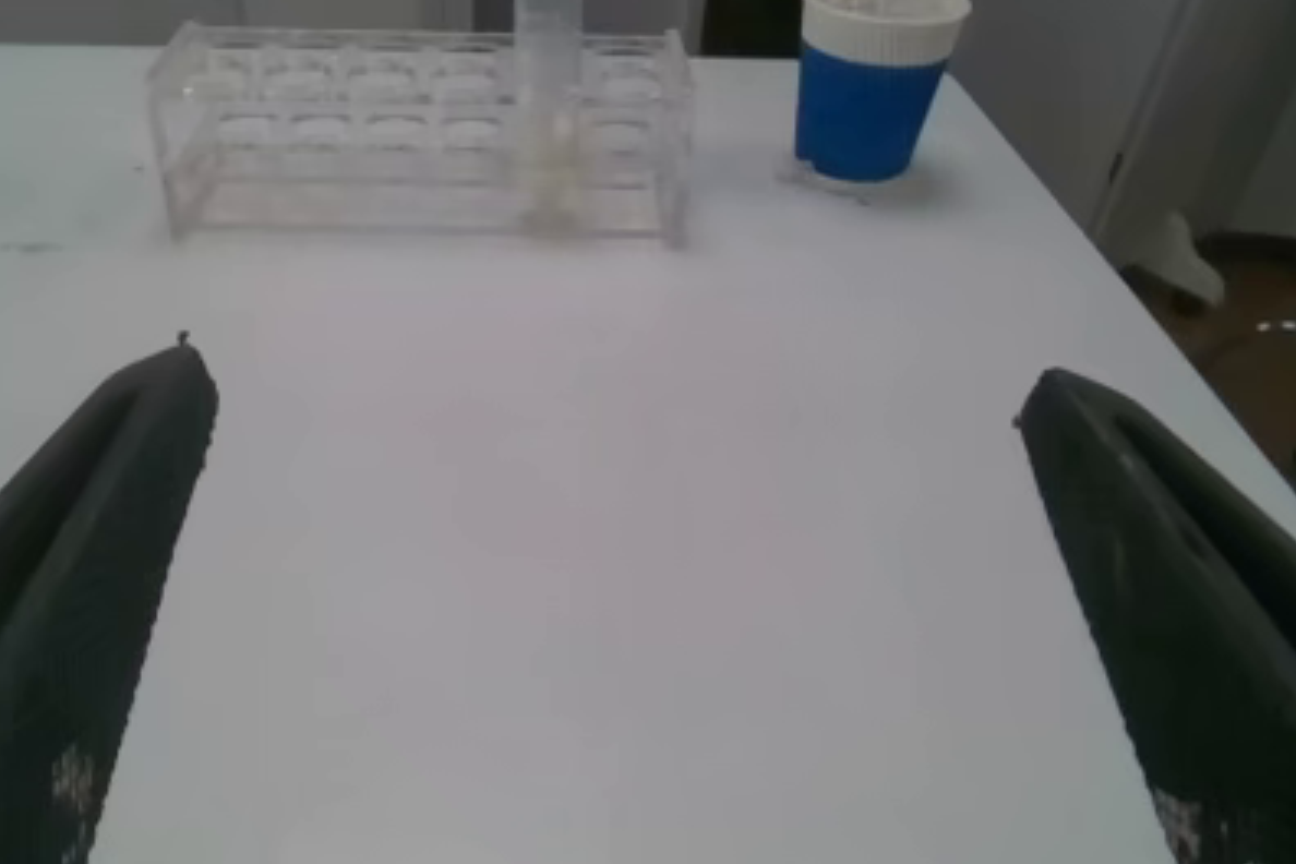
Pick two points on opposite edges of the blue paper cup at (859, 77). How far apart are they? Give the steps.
Actual span ≈ 6.5 cm
Edges: (799, 74), (939, 81)
Span in the image = √((939 − 799)² + (81 − 74)²) = 140 px
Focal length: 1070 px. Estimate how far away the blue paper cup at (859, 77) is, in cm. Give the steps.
Distance = focal length × actual span / span in the image = 1070 × 6.5 / 140 = 49.7 cm
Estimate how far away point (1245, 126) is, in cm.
171.4
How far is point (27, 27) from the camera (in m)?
1.389
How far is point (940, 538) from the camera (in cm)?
34.9
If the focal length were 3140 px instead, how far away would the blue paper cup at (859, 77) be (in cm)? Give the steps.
Distance = focal length × actual span / span in the image = 3140 × 6.5 / 140 = 145.8 cm
